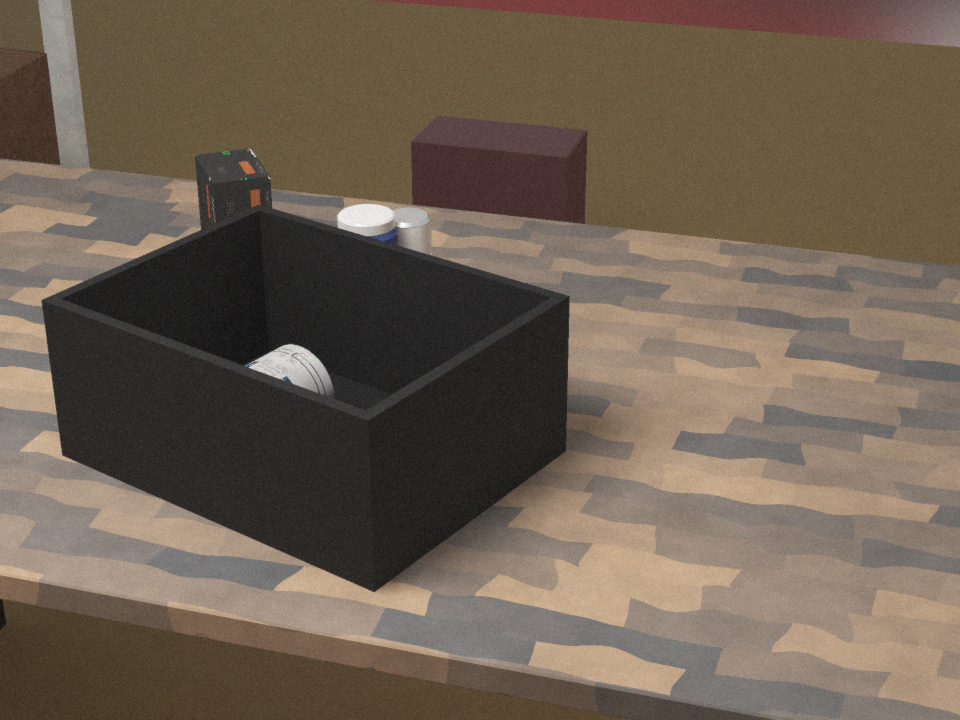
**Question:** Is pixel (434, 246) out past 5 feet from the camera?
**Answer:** yes

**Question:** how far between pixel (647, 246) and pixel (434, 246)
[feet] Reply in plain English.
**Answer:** Looks like 0.9 feet.

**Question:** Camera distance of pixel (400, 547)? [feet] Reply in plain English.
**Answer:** 4.8 feet, roughly.

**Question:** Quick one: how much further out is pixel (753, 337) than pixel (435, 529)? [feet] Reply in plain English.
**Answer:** The gap is 1.3 feet.

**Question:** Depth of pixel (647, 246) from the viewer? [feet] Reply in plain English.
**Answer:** About 7.0 feet.

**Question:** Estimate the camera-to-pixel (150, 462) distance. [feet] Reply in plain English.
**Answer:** I'd estimate 5.2 feet.

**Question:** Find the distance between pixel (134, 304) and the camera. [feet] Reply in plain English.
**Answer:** The camera is 5.5 feet from pixel (134, 304).

